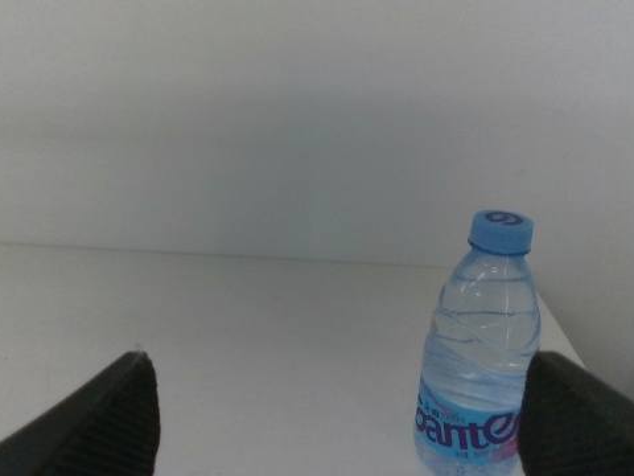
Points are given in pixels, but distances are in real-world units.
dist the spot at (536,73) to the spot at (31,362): 50.5 cm
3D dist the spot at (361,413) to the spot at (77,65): 42.6 cm
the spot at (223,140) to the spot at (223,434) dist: 31.6 cm
